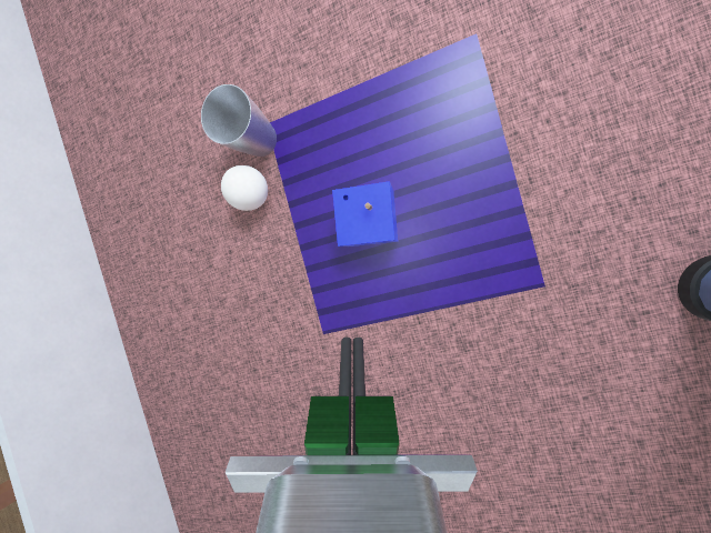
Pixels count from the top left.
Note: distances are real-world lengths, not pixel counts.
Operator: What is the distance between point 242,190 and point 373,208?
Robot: approximately 21.1 centimeters
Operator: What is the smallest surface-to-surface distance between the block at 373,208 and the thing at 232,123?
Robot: approximately 14.7 centimeters
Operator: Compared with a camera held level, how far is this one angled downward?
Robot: approximately 77 deg
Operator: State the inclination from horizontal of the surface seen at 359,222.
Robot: approximately 0 deg
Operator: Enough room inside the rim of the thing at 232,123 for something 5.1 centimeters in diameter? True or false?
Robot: true
